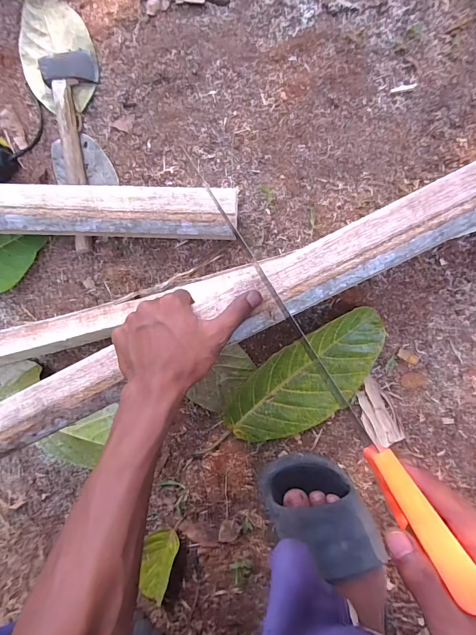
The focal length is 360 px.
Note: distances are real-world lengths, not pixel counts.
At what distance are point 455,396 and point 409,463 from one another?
0.241 meters

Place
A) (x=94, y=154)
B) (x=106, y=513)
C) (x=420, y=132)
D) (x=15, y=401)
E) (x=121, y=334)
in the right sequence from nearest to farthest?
1. (x=106, y=513)
2. (x=121, y=334)
3. (x=15, y=401)
4. (x=420, y=132)
5. (x=94, y=154)

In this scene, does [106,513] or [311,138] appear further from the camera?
[311,138]

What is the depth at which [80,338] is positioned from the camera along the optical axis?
47.6cm

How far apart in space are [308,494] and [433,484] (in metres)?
0.233

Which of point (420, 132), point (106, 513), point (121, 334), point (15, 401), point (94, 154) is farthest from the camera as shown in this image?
point (94, 154)

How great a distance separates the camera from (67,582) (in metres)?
0.253

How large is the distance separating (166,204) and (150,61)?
213 mm

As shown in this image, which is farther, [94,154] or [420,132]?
[94,154]

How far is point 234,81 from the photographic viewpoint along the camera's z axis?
0.477m

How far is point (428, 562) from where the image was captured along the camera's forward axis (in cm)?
22.5

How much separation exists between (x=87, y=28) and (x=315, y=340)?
517 mm

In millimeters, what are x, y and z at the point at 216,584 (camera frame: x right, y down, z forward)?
(-28, 358, 485)

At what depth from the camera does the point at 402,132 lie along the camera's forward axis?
17.62 inches

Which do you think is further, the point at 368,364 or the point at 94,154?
the point at 94,154

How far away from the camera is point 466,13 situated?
43.7cm

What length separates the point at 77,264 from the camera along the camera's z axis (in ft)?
1.658

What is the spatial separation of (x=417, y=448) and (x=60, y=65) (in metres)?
0.679

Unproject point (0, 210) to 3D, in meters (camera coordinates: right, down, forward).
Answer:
(-0.300, -0.136, 0.458)

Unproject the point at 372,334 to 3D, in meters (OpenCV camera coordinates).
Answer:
(0.166, 0.022, 0.446)

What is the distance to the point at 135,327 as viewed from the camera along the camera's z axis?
0.350m

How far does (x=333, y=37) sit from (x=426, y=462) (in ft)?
1.792

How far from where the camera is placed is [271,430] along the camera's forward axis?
0.473 metres
